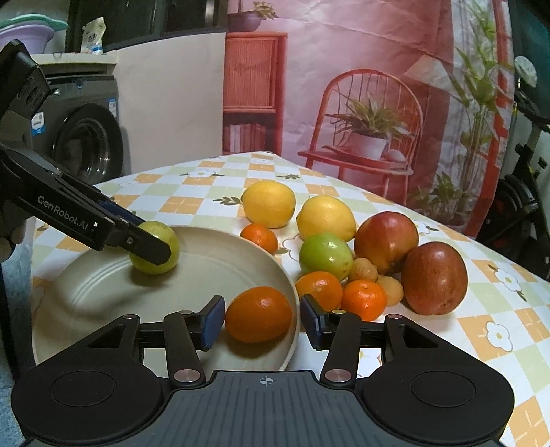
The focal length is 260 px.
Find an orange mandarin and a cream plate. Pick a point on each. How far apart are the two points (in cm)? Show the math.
Orange mandarin: at (258, 314), depth ≈ 12.8 cm
Cream plate: at (103, 295), depth ≈ 18.2 cm
Difference across the image ≈ 13.2 cm
Depth difference = 18.2 - 12.8 = 5.4 cm
Distance = √(difference across the image² + depth difference²) = √(13.2² + 5.4²) = 14.3 cm
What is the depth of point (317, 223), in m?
0.254
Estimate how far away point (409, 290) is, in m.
0.184
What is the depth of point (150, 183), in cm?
42.3
